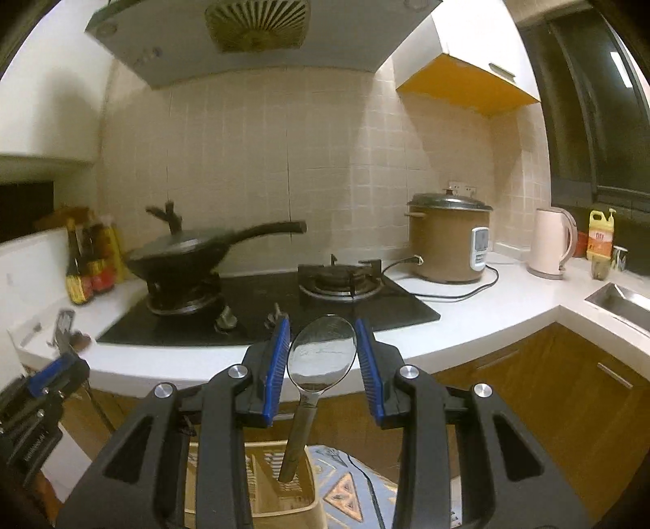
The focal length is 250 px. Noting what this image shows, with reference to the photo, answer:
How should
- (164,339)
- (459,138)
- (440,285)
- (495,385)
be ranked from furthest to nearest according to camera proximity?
(459,138) > (440,285) > (495,385) > (164,339)

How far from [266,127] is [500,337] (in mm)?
908

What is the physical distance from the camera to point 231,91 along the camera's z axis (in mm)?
702

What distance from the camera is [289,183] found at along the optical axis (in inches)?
32.51

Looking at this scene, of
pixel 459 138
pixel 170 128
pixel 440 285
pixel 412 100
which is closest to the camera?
pixel 440 285

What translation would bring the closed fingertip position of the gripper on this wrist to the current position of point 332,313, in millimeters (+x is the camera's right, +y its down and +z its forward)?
(18, 61, 372)

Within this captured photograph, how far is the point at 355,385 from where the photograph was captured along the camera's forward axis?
34.0 cm

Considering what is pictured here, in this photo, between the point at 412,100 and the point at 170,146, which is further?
the point at 412,100

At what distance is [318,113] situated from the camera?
78.0cm

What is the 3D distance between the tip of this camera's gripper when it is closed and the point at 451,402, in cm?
7.6

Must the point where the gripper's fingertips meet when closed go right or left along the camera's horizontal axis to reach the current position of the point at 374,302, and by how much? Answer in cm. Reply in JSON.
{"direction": "right", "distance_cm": 11.2}

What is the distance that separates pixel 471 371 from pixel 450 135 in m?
0.933

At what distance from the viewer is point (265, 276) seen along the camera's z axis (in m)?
0.752

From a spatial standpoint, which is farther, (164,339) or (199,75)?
(199,75)

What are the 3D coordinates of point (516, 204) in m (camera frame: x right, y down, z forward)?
(0.859, -0.271, 0.851)

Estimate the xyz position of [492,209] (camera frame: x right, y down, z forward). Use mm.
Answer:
(496, -164, 601)

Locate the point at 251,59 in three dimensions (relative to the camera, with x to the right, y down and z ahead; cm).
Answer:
(-25.1, -71.5, 62.7)

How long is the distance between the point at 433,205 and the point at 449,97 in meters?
0.615

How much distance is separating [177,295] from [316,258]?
19.88 inches

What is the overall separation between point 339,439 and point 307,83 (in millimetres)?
1057

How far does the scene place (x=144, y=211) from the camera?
0.748m

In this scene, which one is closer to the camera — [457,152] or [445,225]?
[445,225]

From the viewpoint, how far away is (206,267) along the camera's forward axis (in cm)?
53.1

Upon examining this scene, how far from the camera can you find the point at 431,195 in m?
0.658

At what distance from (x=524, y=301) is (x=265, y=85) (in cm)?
106.0

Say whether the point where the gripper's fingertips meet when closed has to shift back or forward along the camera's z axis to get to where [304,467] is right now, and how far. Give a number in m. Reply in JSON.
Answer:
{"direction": "forward", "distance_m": 0.043}

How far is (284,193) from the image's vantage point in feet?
2.728
